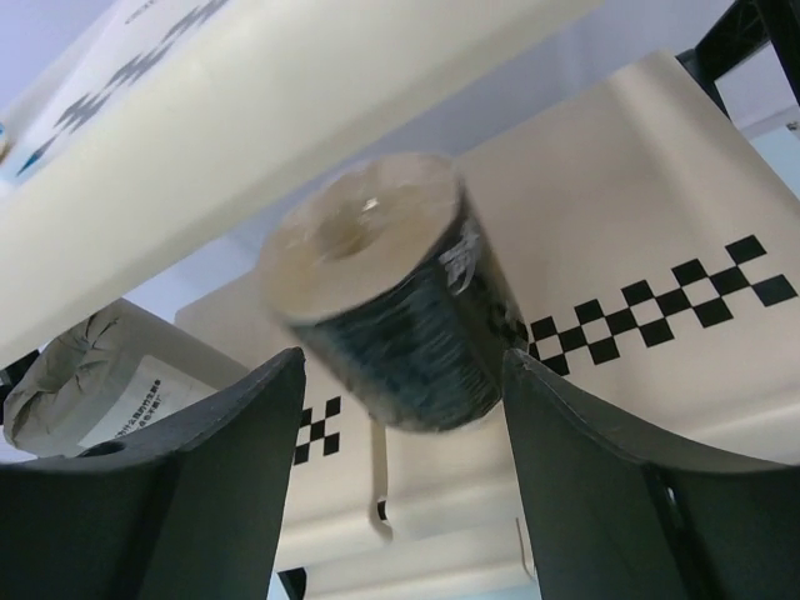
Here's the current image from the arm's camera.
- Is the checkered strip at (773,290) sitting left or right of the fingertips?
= right
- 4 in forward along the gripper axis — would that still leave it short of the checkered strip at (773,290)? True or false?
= False
